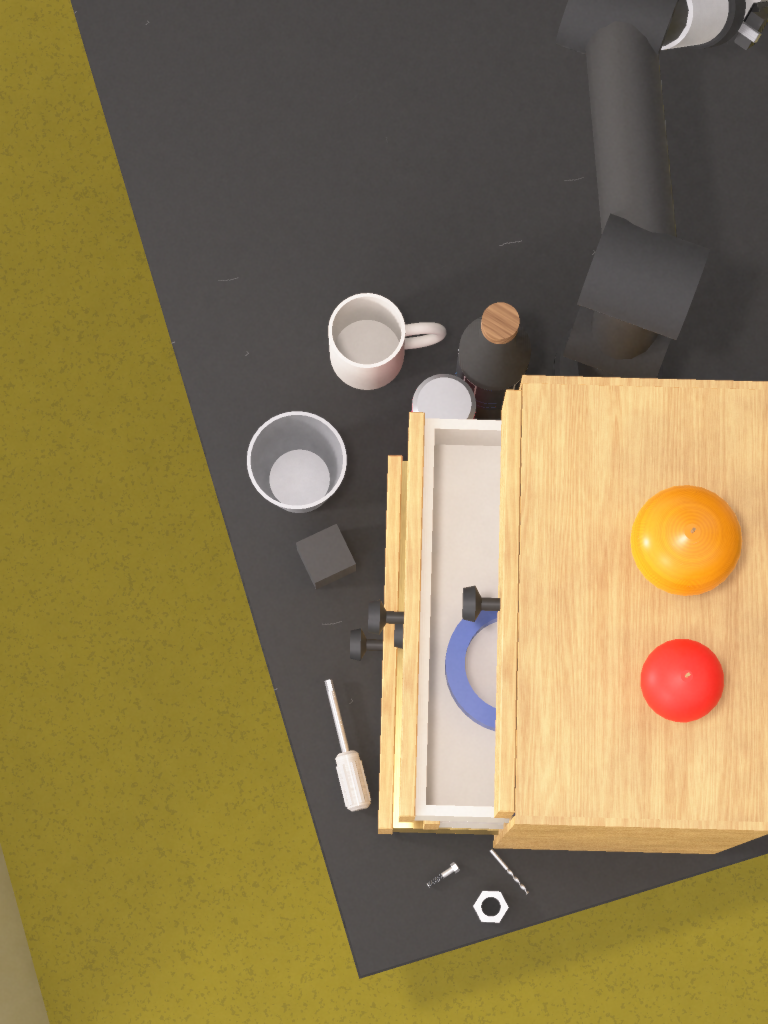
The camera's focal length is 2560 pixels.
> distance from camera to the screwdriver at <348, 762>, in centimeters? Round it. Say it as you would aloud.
two hundred eighteen centimetres
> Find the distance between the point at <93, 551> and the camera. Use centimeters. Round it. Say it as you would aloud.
two hundred ninety-six centimetres
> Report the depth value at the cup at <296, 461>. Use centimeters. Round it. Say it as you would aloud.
two hundred twenty-four centimetres
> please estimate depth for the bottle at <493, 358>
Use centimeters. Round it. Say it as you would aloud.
two hundred eight centimetres
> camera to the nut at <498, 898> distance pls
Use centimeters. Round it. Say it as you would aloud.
two hundred sixteen centimetres
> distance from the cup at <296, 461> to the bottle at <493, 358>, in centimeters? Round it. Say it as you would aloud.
twenty-four centimetres
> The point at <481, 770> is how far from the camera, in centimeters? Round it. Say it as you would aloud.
two hundred two centimetres
